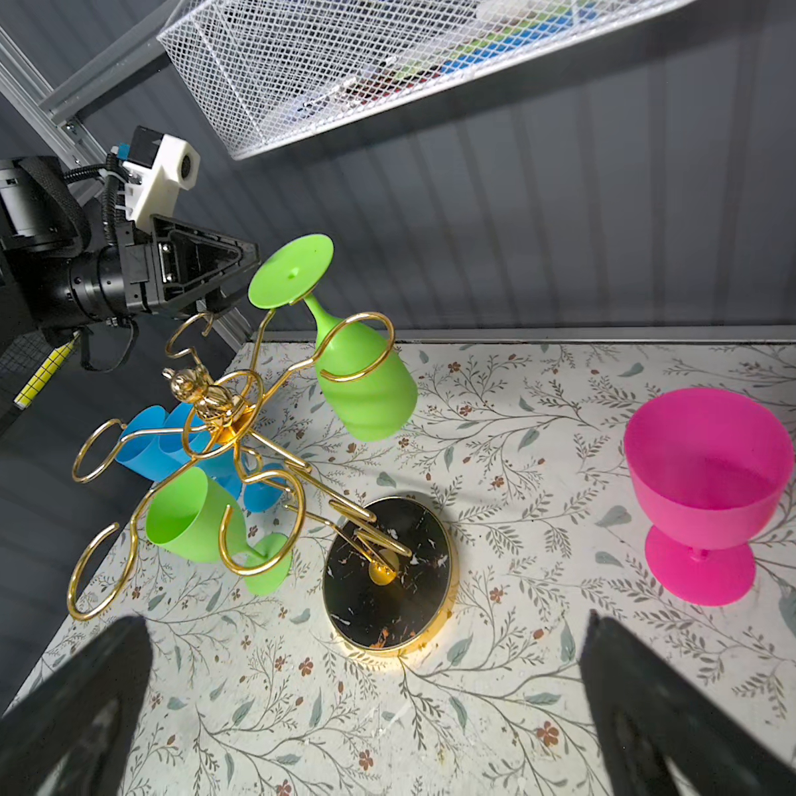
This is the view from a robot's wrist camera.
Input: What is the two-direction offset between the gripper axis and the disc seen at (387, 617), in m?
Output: Right 0.025 metres, down 0.308 metres
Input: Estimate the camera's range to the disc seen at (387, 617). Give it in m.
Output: 0.449 metres
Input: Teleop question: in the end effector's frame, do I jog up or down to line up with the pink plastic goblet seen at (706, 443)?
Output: Down
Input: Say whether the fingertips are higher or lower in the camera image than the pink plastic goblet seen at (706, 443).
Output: Lower
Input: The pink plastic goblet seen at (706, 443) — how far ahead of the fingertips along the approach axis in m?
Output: 0.201 metres
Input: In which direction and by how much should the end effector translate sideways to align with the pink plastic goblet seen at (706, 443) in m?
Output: Right 0.244 metres
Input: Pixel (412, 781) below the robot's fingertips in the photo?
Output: Yes
